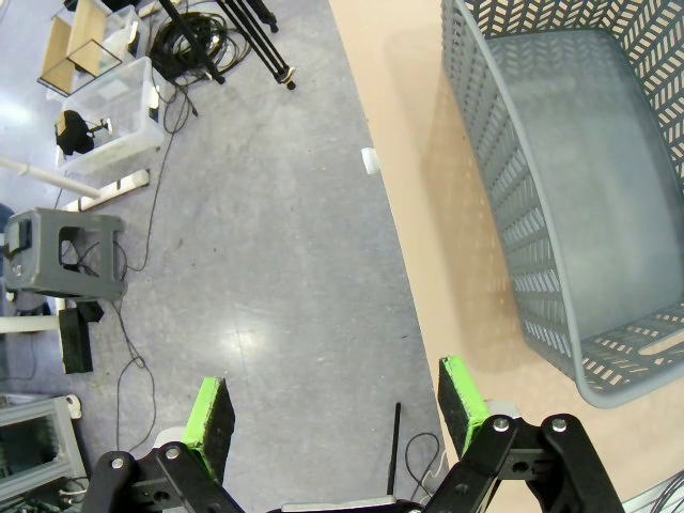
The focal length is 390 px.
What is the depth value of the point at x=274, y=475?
About 46.8in

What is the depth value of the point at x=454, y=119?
About 12.1in

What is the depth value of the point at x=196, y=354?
About 50.2in

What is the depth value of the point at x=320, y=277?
About 47.8in

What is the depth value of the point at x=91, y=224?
About 48.4in

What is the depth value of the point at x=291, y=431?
About 46.9in

